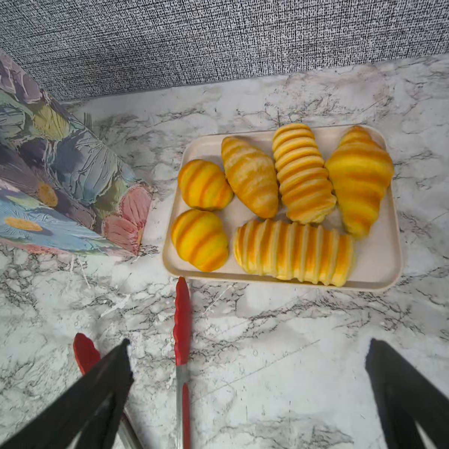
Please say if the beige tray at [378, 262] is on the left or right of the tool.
right

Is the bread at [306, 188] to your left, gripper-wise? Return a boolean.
False

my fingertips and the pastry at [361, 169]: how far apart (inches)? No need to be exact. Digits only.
11

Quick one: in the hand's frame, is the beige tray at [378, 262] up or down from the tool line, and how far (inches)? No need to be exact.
down: 4

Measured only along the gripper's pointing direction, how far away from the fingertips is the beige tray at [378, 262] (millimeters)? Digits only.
187

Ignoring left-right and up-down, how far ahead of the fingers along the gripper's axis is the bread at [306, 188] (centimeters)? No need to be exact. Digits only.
24

